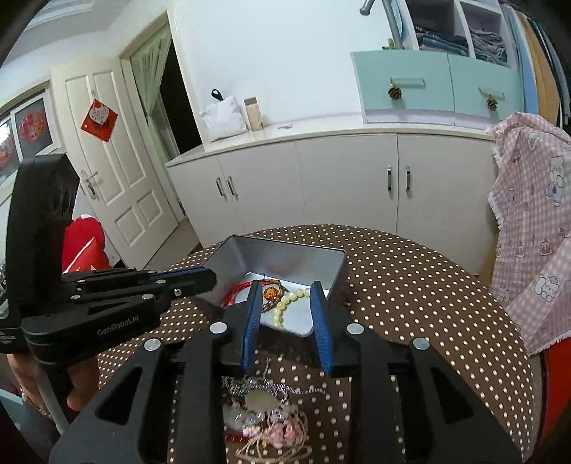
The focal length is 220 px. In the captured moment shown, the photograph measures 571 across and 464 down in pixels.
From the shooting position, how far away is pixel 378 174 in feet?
2.327

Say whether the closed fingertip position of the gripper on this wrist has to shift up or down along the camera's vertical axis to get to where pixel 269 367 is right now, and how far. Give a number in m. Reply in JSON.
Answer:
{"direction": "down", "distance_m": 0.089}

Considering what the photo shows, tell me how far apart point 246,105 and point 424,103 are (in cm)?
87.2

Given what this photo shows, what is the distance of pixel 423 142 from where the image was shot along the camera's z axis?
577mm

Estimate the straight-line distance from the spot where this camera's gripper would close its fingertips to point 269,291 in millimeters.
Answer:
127

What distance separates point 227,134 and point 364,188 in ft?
2.860

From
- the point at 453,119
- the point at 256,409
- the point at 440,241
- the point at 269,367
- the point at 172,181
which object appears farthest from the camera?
the point at 172,181

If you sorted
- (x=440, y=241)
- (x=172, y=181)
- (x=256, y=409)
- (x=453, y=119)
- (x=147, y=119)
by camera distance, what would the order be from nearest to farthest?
1. (x=256, y=409)
2. (x=453, y=119)
3. (x=440, y=241)
4. (x=172, y=181)
5. (x=147, y=119)

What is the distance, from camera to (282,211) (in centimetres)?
96.1

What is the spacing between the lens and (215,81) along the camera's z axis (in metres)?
1.103

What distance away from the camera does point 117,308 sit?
0.074 m

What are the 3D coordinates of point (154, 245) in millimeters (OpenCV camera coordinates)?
(-1208, 116, 1809)

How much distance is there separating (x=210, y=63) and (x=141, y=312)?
59.28 inches

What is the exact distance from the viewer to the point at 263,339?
0.568 feet

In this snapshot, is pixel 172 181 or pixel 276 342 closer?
pixel 276 342

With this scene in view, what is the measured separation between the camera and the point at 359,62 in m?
0.566

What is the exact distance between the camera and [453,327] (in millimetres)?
155

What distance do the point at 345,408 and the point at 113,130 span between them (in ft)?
6.989

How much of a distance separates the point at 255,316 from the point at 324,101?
3.902ft

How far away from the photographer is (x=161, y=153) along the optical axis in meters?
1.869

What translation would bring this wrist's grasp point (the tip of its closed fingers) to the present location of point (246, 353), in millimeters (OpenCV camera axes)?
(-14, 5, -61)

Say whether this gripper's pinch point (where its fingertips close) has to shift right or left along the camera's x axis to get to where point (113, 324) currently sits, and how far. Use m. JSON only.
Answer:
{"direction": "left", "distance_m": 0.074}

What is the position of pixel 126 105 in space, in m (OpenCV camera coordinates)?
(-1.437, -1.163, 1.372)

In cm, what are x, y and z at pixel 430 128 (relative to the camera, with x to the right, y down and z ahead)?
(47.1, -33.9, 54.6)

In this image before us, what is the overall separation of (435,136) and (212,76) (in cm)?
127.2

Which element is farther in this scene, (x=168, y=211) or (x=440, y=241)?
(x=168, y=211)
